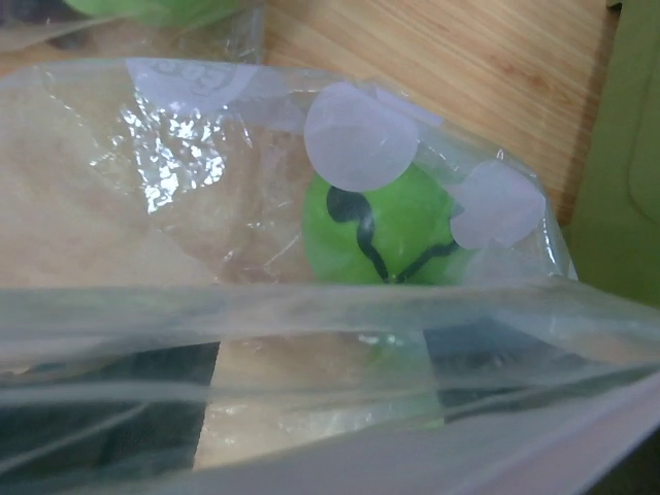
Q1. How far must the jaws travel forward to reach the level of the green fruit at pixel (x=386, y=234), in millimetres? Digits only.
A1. 45

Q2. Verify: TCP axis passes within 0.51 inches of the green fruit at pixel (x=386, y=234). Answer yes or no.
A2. No.

